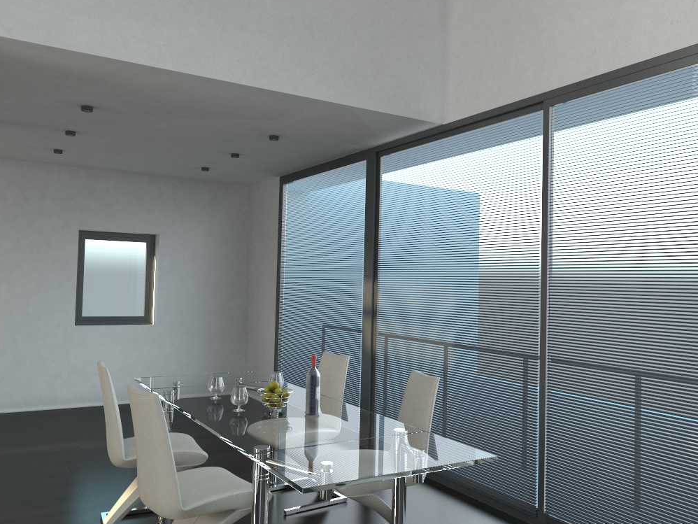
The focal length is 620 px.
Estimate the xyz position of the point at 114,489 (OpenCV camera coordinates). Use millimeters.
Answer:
(-1623, 1572, 4302)

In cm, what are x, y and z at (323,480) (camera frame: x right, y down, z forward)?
(-9, 81, 229)

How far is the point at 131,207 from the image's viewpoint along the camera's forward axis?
7.31 m

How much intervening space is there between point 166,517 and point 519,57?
342cm

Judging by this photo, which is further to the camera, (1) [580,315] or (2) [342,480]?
(1) [580,315]

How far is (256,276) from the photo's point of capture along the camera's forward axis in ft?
25.6

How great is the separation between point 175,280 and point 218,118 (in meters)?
3.30

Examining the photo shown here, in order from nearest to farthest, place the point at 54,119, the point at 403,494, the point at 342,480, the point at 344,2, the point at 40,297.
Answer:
1. the point at 342,480
2. the point at 403,494
3. the point at 344,2
4. the point at 54,119
5. the point at 40,297

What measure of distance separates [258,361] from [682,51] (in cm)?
578

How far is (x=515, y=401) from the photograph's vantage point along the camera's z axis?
13.2 feet

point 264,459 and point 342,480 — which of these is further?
point 264,459

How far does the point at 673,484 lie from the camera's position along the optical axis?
3.09m

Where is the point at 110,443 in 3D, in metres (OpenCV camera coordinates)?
(-1.34, 1.02, 3.49)

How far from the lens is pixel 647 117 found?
10.8 ft

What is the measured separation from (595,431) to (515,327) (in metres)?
0.81

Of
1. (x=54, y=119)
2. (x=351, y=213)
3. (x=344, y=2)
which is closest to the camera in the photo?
(x=344, y=2)

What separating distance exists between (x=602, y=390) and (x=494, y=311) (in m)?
0.95

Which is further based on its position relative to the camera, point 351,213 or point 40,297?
point 40,297

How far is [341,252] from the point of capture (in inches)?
236

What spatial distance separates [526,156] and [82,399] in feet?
18.3

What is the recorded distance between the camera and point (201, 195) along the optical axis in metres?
7.75

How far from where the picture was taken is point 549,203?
3.84 metres

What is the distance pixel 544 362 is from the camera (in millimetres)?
3819
